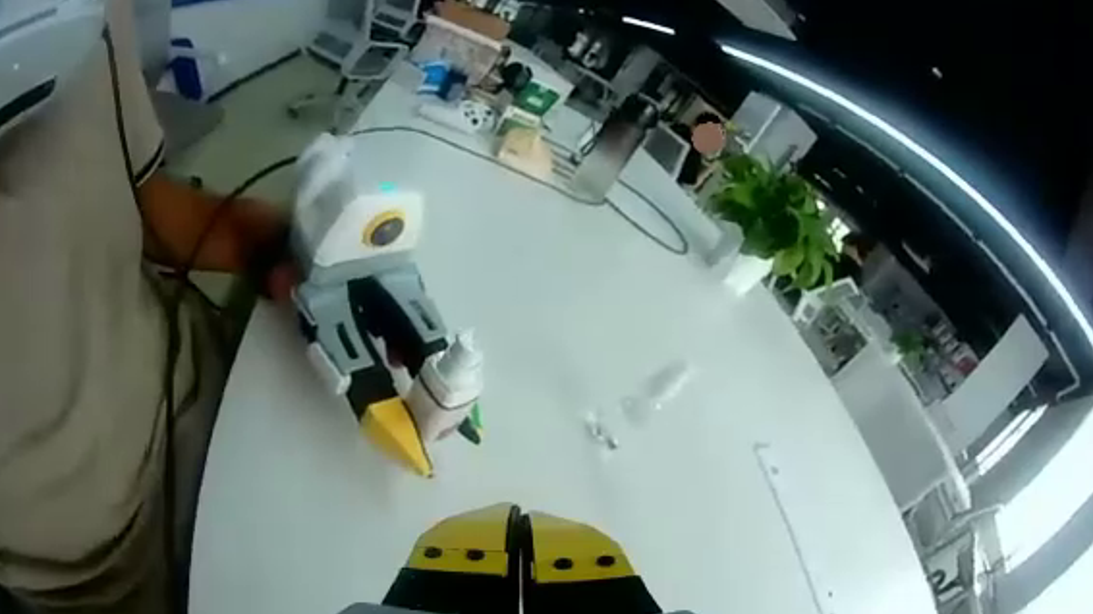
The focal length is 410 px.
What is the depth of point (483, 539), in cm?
8.4
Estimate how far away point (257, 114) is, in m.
1.787
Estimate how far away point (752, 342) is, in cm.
72.8
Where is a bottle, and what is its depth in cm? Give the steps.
Location: (447, 389)
Opposite edges: (422, 371), (472, 403)
Size in pixels = sqrt((472 - 422)^2 + (403 - 371)^2) = 59 px
Real size ≈ 3.0 cm
Depth = focal length * real size / size in pixels = 410 * 3.0 / 59 = 20.8 cm
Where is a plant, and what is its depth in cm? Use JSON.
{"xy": [769, 203], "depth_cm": 73.7}
